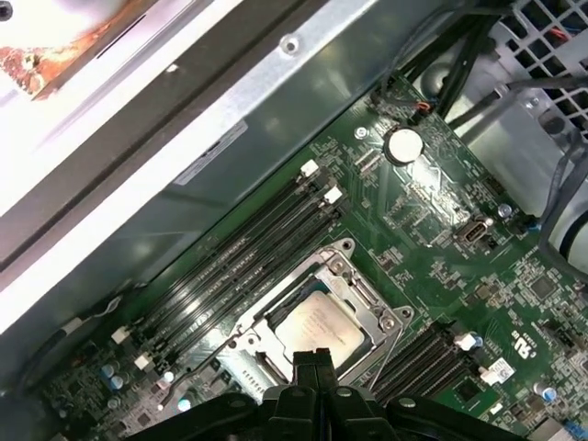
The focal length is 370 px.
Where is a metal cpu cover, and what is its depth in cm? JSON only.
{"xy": [323, 305], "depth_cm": 21.7}
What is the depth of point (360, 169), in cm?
22.5
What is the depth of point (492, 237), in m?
0.220
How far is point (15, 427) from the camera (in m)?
0.176
